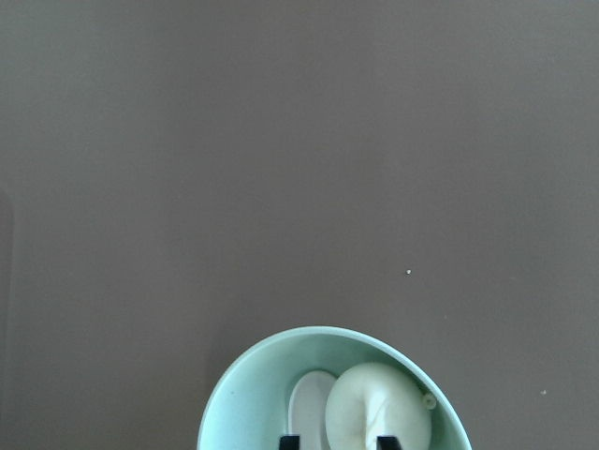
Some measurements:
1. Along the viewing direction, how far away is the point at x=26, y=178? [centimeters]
I'd estimate 35.0 cm.
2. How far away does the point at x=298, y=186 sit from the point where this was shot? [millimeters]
Close to 282 mm.
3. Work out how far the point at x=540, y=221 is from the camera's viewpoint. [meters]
Roughly 0.239 m.
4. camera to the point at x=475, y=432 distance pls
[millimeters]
It's 236 mm away.
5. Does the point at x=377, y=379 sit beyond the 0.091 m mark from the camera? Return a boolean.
True
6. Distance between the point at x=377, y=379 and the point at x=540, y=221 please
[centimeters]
My estimate is 12.4 cm.
